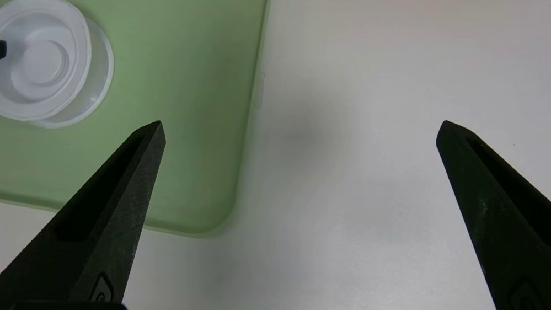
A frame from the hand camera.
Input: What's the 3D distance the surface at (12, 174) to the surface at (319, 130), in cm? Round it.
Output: roughly 27 centimeters
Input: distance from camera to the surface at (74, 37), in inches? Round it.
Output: Looks like 11 inches.
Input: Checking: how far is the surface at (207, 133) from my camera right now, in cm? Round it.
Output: I'd say 30 centimeters.
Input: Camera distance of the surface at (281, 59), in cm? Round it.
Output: 30 centimeters or so.
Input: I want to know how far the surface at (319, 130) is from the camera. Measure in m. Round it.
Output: I'd say 0.29 meters.
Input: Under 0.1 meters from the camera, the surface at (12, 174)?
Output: no
